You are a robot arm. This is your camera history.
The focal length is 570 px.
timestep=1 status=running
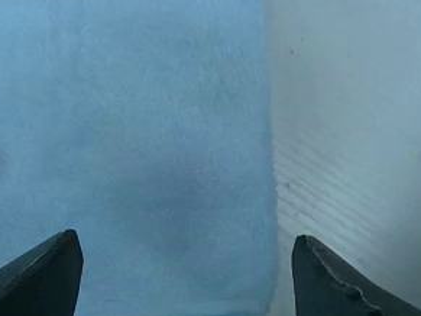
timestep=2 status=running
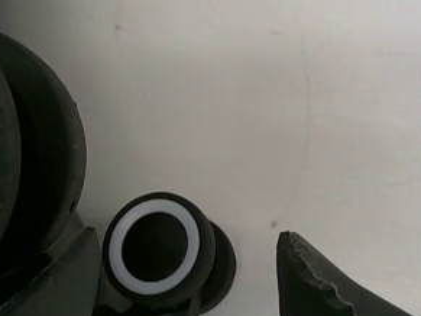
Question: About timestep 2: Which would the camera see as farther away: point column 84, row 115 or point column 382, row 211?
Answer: point column 84, row 115

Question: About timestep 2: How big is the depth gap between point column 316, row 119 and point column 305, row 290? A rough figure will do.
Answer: 203mm

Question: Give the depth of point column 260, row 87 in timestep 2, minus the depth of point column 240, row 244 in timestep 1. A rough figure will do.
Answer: 84mm

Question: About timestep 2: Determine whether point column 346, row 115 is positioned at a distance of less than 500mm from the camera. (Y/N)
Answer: Y

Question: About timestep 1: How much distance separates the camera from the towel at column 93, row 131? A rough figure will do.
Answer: 256mm

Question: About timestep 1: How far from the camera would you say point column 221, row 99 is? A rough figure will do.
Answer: 259mm

